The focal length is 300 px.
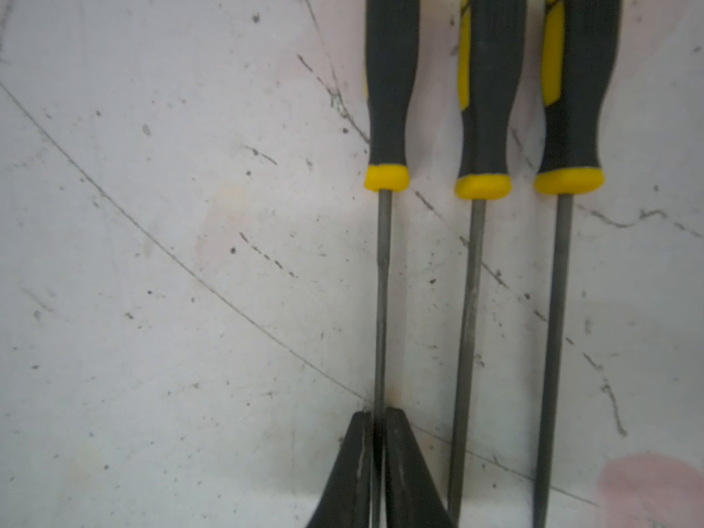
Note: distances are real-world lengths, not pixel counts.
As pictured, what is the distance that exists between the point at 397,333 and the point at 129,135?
0.344 feet

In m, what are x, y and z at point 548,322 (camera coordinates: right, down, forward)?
(0.063, 0.017, 0.090)

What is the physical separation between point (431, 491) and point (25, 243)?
14.3cm

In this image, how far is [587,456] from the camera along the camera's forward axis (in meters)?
0.092

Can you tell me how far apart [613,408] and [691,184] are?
0.070 metres

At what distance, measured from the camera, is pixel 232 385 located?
10.3cm

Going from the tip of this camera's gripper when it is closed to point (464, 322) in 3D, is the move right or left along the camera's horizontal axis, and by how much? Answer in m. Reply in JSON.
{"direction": "right", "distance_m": 0.027}

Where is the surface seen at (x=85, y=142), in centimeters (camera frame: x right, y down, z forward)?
(-8.5, -3.7, 10.2)

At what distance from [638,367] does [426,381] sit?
0.224ft

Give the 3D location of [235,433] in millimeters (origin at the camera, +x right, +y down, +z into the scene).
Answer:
(-39, 54, 105)

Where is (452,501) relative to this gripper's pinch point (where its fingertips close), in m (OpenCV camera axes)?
(0.025, 0.024, 0.001)

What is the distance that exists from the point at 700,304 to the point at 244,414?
0.496 ft

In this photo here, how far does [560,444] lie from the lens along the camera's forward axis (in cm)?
9.3

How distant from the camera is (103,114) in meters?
0.100

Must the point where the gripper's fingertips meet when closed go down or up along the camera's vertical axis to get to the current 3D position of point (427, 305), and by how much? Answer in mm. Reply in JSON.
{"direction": "up", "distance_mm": 37}

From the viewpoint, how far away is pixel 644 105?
3.23 inches

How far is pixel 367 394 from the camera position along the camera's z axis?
0.099 meters

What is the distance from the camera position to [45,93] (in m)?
0.102

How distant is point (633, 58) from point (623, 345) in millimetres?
83

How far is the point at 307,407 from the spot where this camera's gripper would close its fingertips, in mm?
24

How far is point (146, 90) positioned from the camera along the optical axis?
0.098 m

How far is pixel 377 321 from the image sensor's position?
0.308ft
